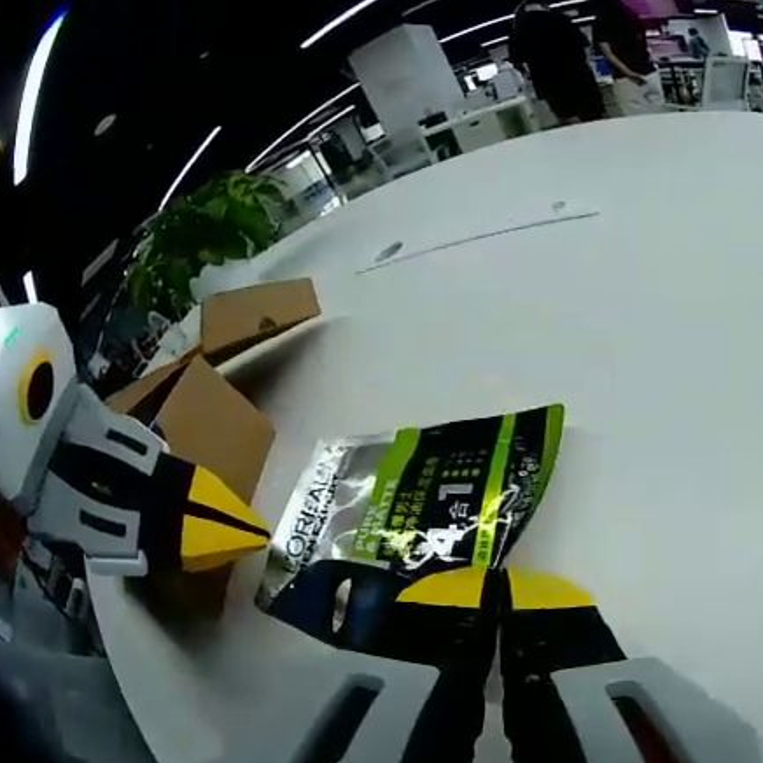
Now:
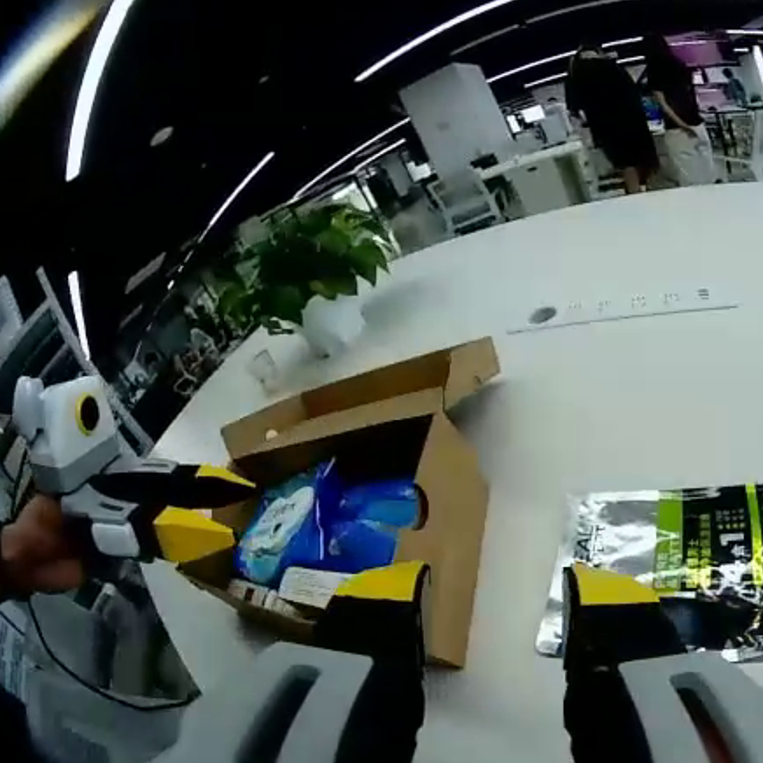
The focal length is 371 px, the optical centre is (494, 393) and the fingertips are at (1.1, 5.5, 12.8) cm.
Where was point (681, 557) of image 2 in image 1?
[387, 513]
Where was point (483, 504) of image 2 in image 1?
[263, 452]
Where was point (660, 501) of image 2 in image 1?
[396, 442]
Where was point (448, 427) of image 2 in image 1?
[210, 372]
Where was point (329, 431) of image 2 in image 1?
[148, 390]
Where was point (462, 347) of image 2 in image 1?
[247, 289]
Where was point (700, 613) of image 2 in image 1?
[387, 591]
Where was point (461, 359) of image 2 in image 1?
[234, 301]
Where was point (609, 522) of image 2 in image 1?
[345, 470]
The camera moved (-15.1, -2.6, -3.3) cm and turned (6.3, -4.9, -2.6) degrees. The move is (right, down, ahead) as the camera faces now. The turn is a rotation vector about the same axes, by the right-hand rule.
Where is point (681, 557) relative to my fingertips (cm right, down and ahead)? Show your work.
In image 1: (387, 513)
Lens distortion: too large to triangulate
Estimated depth ≈ 19.2 cm
Right of the camera ≈ 11.6 cm
Down from the camera ≈ 10.2 cm
From the fingertips = (right, down, depth) - fingertips = (11.6, 10.2, 19.2) - (1.1, 5.5, 12.8) = (10.5, 4.7, 6.4) cm
Is that point where the fingertips would close? no
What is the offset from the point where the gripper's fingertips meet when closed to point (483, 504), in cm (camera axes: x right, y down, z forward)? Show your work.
In image 1: (263, 452)
Lens distortion: too large to triangulate
Estimated depth ≈ 27.9 cm
Right of the camera ≈ -0.8 cm
Down from the camera ≈ 8.7 cm
From the fingertips = (right, down, depth) - fingertips = (-0.8, 8.7, 27.9) - (1.1, 5.5, 12.8) = (-1.9, 3.2, 15.1) cm
Is that point where the fingertips would close? no
